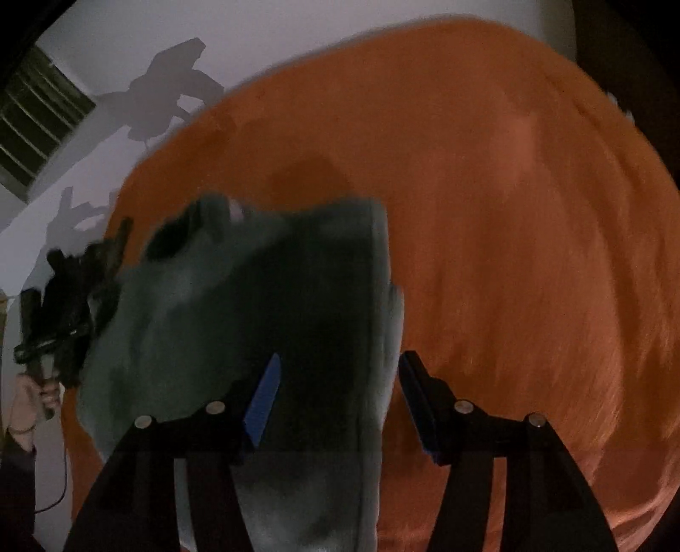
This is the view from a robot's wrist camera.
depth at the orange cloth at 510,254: 16.3cm
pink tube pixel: not visible
